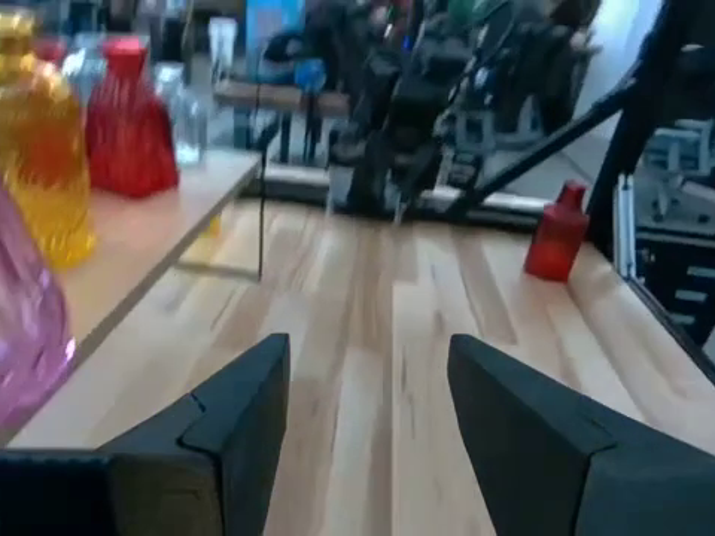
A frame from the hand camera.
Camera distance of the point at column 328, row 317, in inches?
approx. 20.1 in
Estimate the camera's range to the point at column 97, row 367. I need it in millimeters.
approx. 401 mm
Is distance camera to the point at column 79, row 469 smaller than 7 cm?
yes
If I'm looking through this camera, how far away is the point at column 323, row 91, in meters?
approx. 1.831 m
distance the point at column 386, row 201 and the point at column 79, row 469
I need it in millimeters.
approx. 753 mm
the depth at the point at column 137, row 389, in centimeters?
approx. 38.5 cm
